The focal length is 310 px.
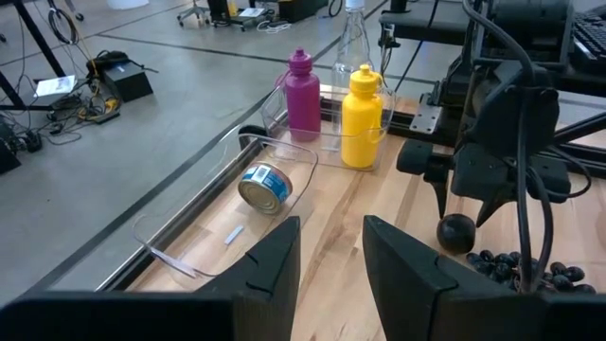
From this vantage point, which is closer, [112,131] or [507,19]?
[507,19]

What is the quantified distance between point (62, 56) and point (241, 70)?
2.105m

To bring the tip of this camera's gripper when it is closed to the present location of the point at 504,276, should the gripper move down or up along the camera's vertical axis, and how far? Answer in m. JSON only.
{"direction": "down", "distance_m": 0.116}

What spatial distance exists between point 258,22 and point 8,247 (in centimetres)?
396.2

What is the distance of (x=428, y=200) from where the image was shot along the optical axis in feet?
1.771

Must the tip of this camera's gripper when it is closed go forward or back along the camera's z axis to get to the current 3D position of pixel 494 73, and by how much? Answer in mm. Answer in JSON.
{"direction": "forward", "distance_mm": 180}

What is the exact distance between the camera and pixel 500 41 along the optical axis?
0.293 m

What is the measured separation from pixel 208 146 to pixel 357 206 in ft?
6.154

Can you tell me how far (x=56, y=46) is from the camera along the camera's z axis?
3.421 metres

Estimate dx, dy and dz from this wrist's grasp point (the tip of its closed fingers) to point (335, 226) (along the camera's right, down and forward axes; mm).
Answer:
(40, 69, 399)

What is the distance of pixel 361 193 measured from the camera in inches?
22.15

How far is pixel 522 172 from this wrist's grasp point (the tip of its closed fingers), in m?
0.227

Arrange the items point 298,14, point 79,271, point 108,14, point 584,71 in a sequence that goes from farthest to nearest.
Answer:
point 108,14, point 298,14, point 79,271, point 584,71

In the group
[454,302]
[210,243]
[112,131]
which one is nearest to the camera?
[454,302]

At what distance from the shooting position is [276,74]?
311.0 cm

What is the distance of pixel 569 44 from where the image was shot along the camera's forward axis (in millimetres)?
285

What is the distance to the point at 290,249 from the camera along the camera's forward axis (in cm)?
7.8

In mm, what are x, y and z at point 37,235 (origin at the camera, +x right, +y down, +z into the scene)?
(-1475, 341, 1667)

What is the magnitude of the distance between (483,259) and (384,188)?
196 millimetres

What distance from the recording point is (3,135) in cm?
218.9

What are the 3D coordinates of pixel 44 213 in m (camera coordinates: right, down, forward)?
(-1.549, 0.239, 1.795)

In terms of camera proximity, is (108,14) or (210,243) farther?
(108,14)

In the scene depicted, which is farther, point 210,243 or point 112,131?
point 112,131

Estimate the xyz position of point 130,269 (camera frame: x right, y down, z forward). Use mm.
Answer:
(-261, 143, 453)

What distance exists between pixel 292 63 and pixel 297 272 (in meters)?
0.562

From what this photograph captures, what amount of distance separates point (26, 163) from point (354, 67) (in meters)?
2.684

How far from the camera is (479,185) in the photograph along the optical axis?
0.314 m
